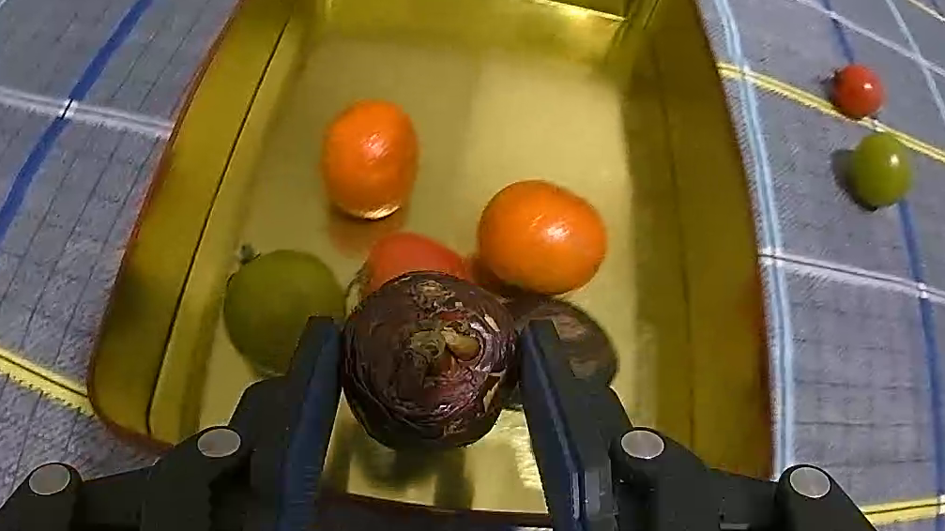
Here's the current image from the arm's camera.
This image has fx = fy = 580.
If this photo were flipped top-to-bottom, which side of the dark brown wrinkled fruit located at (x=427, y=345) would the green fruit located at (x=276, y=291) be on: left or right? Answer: left
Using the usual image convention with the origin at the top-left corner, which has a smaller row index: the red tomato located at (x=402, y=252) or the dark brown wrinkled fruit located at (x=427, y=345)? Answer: the red tomato
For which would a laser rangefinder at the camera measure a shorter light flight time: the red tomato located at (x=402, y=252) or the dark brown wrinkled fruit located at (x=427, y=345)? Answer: the dark brown wrinkled fruit
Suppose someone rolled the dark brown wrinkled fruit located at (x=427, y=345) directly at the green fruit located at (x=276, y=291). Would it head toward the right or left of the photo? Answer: left
